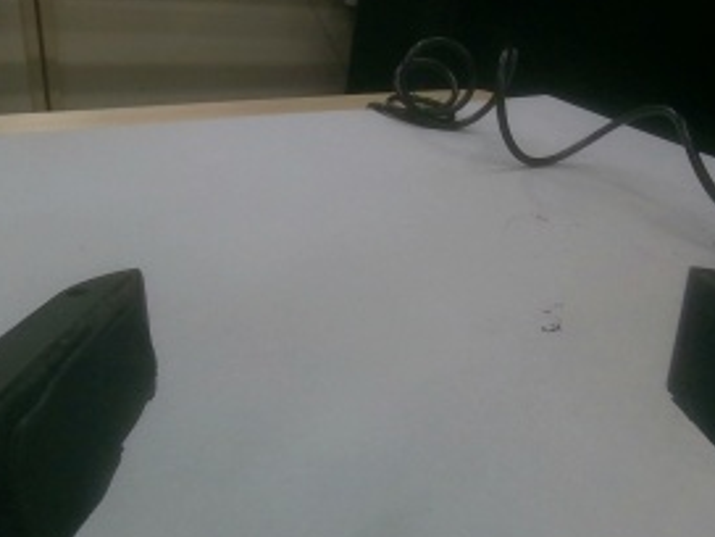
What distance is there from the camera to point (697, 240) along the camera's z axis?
0.393 meters

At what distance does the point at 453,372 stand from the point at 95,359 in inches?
7.21

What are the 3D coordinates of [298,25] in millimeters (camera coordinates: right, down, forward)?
(-171, -704, 1631)

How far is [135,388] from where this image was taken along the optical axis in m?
0.081

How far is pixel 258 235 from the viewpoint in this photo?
30.9 centimetres

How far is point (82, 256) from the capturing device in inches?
10.51

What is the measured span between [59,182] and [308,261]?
15.6 cm

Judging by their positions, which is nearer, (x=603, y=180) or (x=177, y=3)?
(x=603, y=180)

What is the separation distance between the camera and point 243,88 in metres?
1.640

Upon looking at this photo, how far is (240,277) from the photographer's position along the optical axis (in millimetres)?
273

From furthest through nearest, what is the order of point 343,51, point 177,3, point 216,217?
point 343,51 > point 177,3 > point 216,217

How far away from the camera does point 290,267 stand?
0.287 metres

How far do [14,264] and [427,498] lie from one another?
0.669 ft

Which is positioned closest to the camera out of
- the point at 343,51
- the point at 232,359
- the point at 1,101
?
the point at 232,359

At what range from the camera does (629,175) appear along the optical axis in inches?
19.37

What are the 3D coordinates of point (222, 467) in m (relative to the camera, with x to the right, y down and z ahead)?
(-0.043, 0.063, 0.182)

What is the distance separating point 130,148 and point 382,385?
0.256 m

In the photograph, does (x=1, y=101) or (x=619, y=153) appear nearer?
(x=619, y=153)

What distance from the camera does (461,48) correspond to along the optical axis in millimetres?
506

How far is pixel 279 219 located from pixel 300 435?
0.513ft

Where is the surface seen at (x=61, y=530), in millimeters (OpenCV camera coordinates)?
(-33, 29, 64)

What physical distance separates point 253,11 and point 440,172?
1321 mm

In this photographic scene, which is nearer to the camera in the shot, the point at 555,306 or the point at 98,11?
the point at 555,306
